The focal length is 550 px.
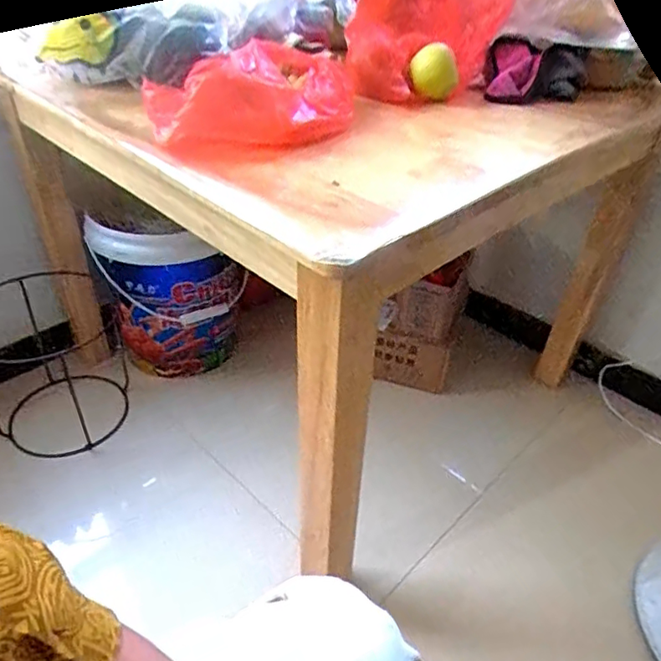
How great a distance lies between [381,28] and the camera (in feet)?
2.606

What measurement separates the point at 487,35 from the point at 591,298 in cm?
62.6

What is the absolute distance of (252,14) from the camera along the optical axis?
2.800ft

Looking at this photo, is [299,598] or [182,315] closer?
[299,598]

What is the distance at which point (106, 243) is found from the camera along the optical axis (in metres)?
1.076

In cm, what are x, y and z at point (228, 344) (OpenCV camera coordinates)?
(-24.1, 3.3, 130.2)

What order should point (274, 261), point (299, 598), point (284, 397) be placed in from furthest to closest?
1. point (284, 397)
2. point (274, 261)
3. point (299, 598)

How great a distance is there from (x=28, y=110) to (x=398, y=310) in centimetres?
77.2

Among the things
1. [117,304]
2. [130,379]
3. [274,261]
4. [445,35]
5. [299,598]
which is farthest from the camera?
[130,379]

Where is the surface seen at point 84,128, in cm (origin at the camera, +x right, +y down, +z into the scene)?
(-34.4, -28.2, 76.8)

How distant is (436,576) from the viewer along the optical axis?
0.920 metres

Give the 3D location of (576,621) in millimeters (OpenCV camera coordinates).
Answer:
(391, 462, 874)

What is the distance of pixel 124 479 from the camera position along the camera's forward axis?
141.1 centimetres

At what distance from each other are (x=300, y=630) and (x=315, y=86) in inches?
22.60

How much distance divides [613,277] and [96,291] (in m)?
1.094

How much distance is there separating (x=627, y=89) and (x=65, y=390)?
127.6 cm

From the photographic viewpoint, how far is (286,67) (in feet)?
2.231

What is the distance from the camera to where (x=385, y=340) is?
1247 millimetres

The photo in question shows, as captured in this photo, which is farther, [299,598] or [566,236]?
[566,236]

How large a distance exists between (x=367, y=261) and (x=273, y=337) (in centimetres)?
92.0

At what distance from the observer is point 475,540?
98.5cm

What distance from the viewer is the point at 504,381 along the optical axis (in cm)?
130.3

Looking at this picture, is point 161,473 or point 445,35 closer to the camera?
point 445,35
